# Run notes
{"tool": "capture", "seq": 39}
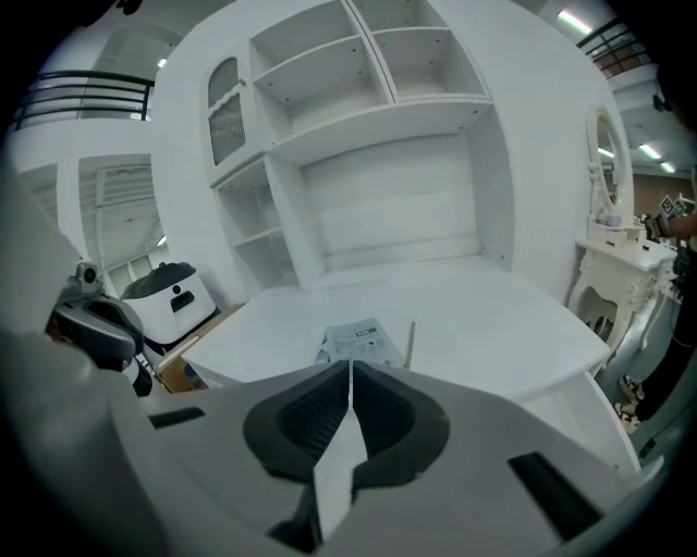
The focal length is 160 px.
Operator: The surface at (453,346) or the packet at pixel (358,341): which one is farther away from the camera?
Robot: The packet at pixel (358,341)
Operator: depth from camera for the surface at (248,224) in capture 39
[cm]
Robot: About 65.0 centimeters
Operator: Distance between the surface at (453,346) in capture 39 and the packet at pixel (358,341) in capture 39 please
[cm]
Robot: About 16.9 centimeters
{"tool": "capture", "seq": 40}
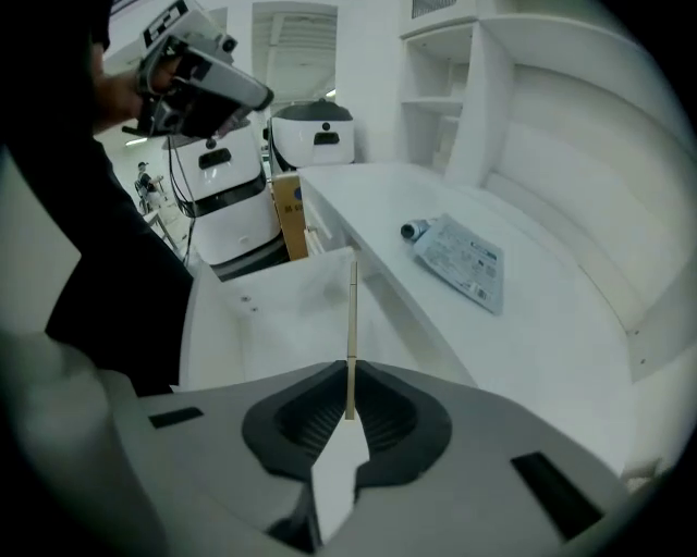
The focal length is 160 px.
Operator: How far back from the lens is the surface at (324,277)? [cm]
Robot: About 27.1 centimeters
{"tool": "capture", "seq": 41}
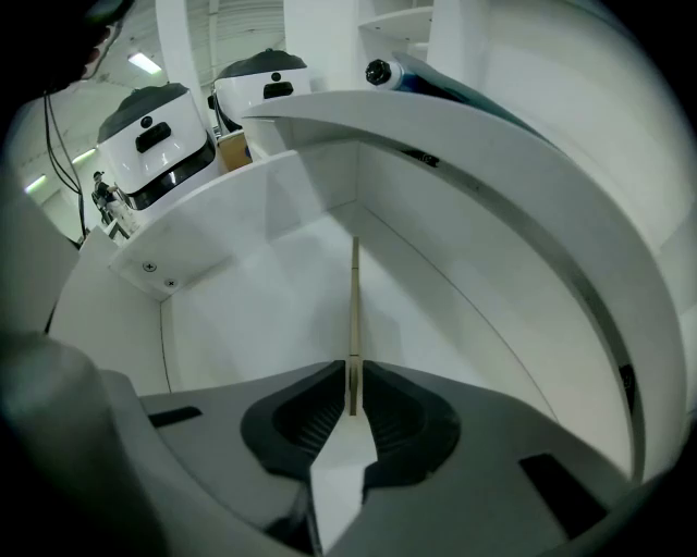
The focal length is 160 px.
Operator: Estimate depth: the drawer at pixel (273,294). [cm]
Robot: About 14.0 centimeters
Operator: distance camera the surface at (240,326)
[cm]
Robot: About 12.4 centimeters
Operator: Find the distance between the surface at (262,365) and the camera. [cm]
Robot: About 11.0 centimeters
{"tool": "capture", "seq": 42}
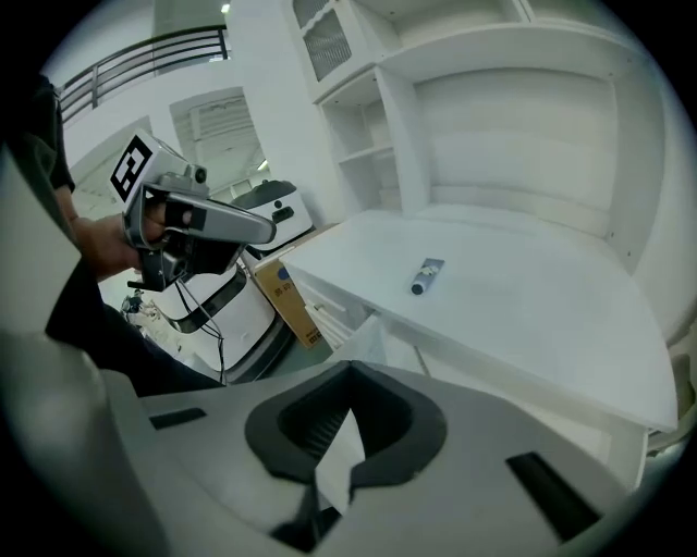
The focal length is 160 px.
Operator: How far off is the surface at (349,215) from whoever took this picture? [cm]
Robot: About 70.6 centimeters
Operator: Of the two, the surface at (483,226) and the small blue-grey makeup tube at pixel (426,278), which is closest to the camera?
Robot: The small blue-grey makeup tube at pixel (426,278)
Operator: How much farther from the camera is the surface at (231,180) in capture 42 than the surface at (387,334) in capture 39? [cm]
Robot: 356.7 centimeters
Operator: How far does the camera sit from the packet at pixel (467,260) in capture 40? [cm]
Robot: About 17.2 centimeters
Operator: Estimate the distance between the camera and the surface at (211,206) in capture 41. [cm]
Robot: About 11.2 centimeters
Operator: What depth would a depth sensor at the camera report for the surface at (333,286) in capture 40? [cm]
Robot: About 29.5 centimeters
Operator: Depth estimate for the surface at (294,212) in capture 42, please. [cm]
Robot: About 108.5 centimeters
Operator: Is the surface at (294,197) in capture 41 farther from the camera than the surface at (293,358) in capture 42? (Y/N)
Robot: N
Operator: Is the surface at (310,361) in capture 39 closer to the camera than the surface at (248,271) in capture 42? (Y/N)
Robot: Y
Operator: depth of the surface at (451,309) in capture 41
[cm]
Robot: About 13.2 centimeters
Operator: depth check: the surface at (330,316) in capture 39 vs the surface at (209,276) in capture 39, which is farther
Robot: The surface at (209,276) in capture 39
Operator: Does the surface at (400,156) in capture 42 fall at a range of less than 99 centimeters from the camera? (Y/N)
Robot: Y
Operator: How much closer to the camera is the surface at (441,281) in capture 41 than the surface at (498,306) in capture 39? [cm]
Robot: 14.3 centimeters
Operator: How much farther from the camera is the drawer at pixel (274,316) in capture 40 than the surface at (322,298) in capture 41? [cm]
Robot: 12.3 centimeters
